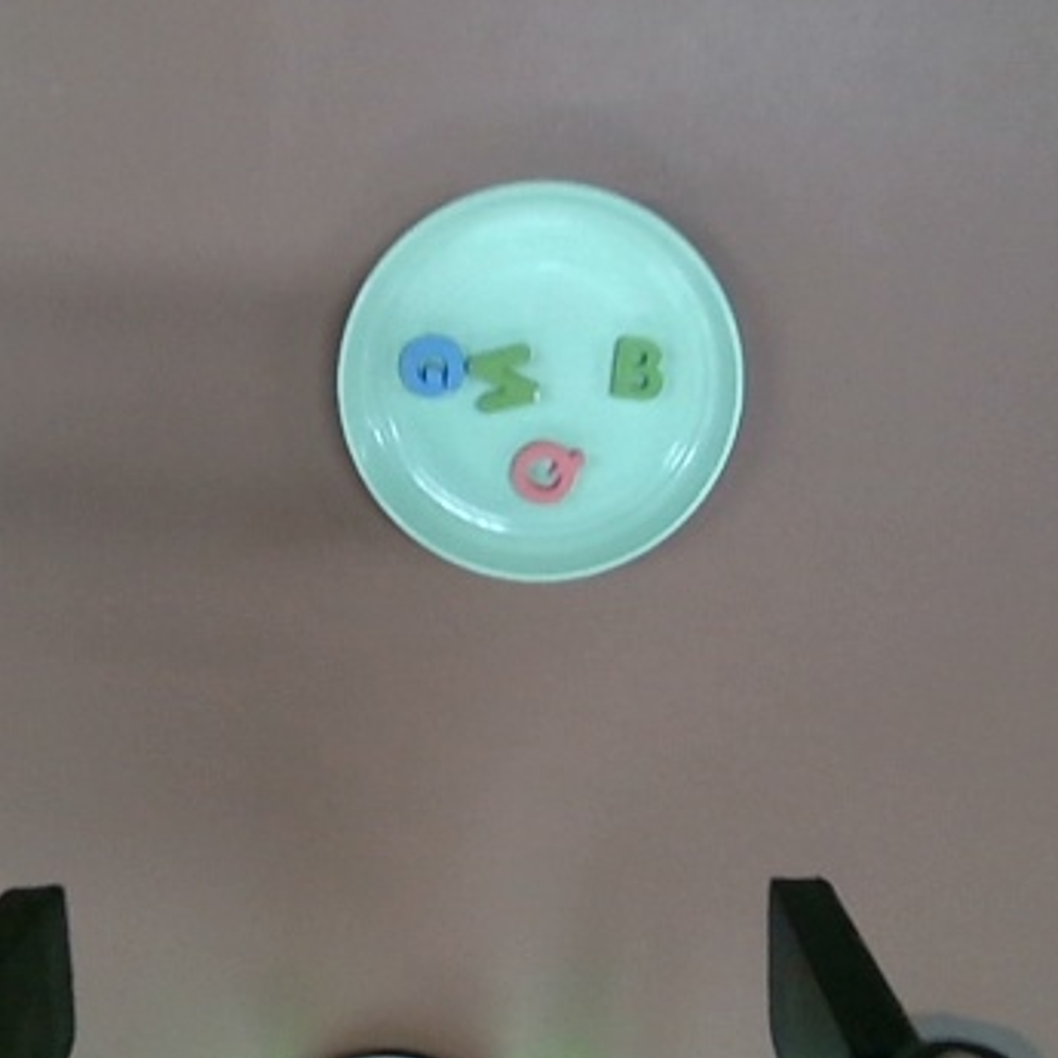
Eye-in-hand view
* **the mint green plate width, estimated:** 19.8cm
* **lens-to-mint green plate distance:** 59.9cm
